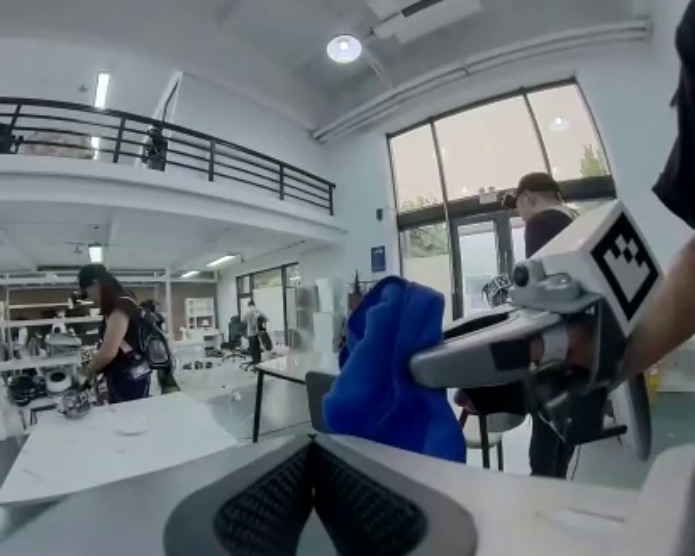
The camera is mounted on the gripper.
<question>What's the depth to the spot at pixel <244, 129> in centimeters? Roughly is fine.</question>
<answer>392</answer>
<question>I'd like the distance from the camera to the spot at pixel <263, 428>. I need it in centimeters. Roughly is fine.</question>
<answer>208</answer>
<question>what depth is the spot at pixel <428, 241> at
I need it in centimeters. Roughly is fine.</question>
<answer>453</answer>
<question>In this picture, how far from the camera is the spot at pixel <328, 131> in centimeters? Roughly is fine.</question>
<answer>500</answer>
